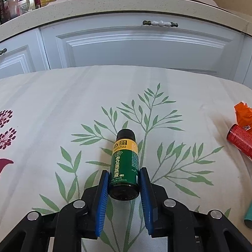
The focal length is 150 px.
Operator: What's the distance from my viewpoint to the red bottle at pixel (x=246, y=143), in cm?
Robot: The camera is 13.6 cm from the red bottle at pixel (x=246, y=143).
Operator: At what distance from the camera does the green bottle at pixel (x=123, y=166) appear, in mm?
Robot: Approximately 111 mm.
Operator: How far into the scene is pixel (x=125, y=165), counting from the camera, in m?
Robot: 0.112 m.
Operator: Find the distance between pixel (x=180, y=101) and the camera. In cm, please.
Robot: I'd say 22.0 cm.
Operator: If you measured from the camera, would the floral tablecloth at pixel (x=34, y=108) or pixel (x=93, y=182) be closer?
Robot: Going with pixel (x=93, y=182).
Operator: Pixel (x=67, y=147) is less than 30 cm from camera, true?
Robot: yes
